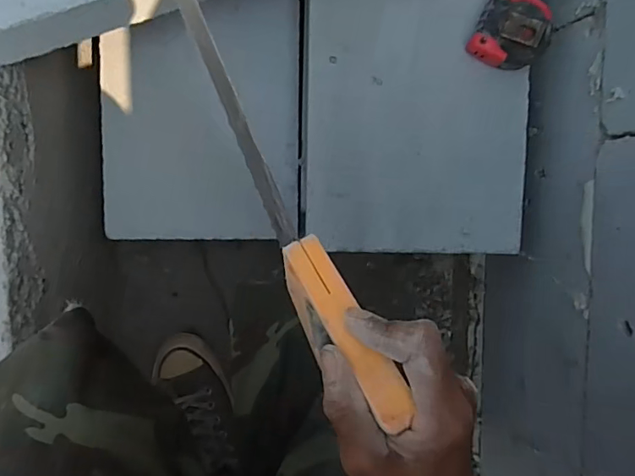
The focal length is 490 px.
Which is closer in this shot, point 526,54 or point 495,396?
point 526,54

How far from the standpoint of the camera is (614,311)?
0.388 metres

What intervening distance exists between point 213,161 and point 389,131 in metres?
0.187

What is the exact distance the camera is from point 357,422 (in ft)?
0.792

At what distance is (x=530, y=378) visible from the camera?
20.13 inches

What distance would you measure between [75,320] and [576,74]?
443mm

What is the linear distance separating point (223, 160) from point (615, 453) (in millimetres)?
432

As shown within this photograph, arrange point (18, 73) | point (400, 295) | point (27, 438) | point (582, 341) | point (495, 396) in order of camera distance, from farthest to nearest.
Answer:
point (400, 295) → point (495, 396) → point (582, 341) → point (18, 73) → point (27, 438)

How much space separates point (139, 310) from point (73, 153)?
0.244 metres

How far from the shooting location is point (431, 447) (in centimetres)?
23.1

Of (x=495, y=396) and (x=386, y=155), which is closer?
(x=386, y=155)

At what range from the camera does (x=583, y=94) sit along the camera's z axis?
418mm

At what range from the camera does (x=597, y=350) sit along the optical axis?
41.1 centimetres

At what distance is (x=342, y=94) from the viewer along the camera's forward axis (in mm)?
425

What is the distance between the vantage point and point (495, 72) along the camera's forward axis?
43.1cm

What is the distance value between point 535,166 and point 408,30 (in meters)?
0.195

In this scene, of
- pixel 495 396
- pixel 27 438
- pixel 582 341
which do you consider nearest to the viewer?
pixel 27 438

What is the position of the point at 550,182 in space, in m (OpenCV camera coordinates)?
(0.226, -0.055, 0.472)

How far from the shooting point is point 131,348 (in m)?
0.650

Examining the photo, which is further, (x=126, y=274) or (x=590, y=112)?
(x=126, y=274)

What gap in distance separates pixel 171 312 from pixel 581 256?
49.7 cm

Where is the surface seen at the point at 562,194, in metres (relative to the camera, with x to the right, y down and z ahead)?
(0.228, -0.041, 0.452)

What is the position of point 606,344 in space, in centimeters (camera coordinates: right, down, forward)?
(23.4, 8.6, 39.8)
